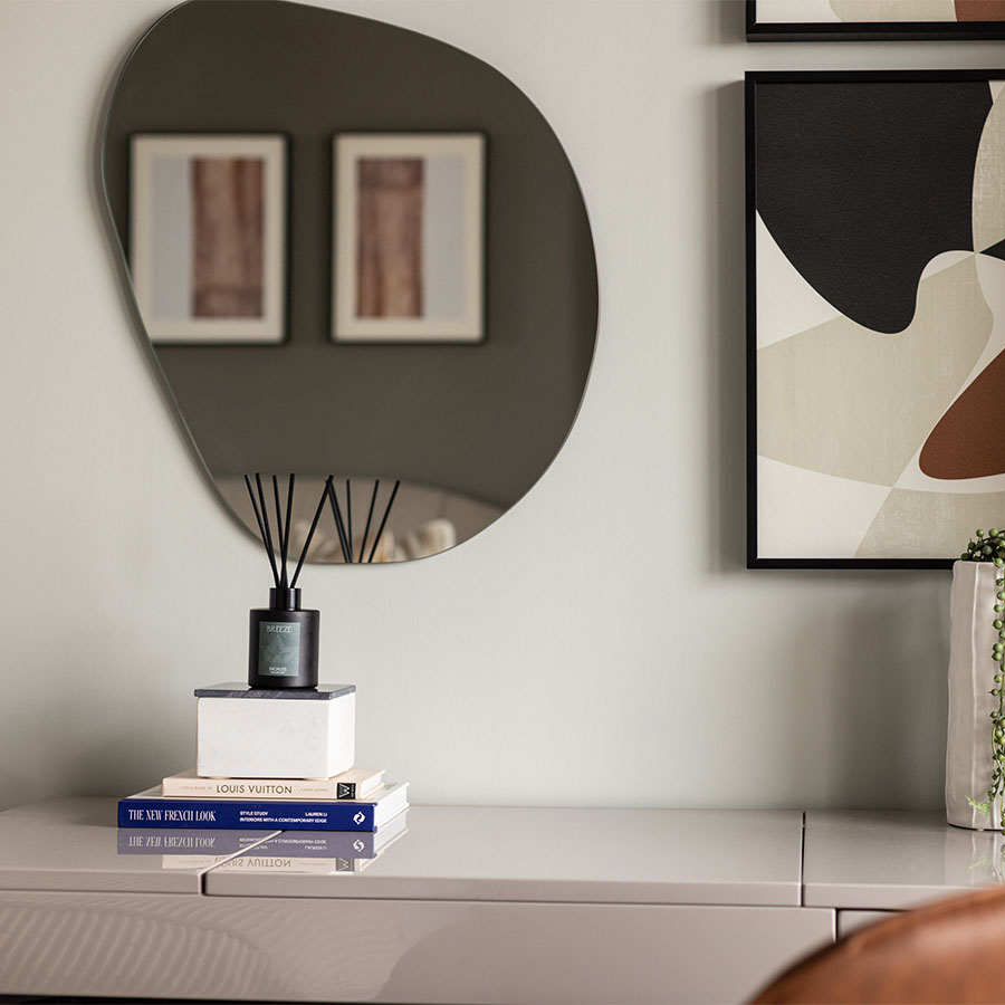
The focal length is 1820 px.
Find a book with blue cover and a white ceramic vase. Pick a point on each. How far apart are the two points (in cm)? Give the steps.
Book with blue cover: at (264, 811), depth ≈ 160.7 cm
White ceramic vase: at (974, 701), depth ≈ 165.0 cm
Difference across the image ≈ 63.9 cm
Depth difference = 165.0 - 160.7 = 4.3 cm
Straight-line distance = √(difference across the image² + depth difference²) = √(63.9² + 4.3²) = 64.0 cm
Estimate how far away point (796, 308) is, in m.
1.767
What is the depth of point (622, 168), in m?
1.797
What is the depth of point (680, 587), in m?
1.786
